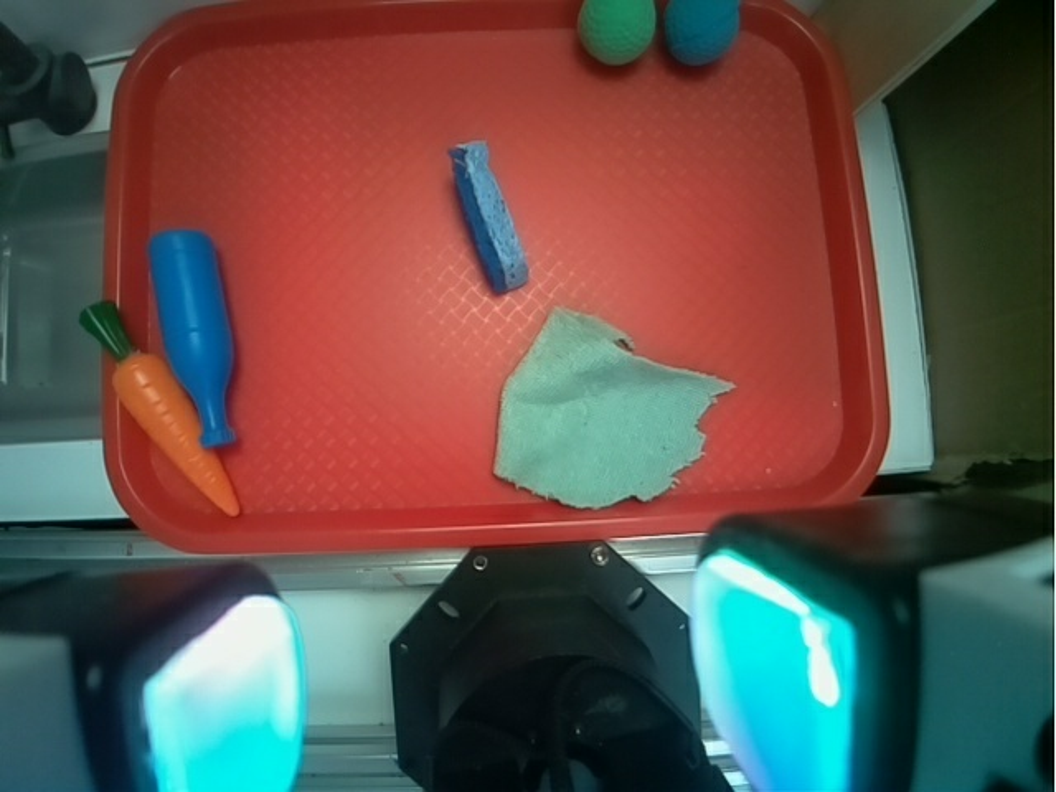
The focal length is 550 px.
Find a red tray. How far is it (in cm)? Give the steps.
Position in the image: (758, 215)
Edge pixels: (104, 277), (875, 277)
Apparent span = 875 - 104 = 771 px
Physical span: about 40.7 cm
Distance = focal length * physical span / apparent span = 550 * 40.7 / 771 = 29.0 cm
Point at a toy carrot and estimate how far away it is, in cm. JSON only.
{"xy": [170, 424], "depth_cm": 26.0}
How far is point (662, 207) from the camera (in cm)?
29.3
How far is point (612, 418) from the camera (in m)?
0.278
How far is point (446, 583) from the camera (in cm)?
26.3
